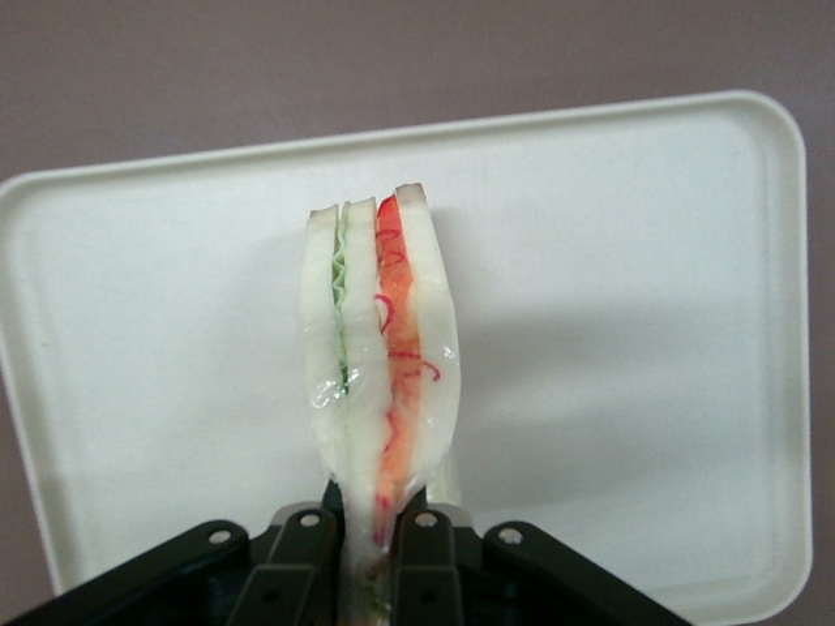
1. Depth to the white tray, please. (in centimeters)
~24.5 cm
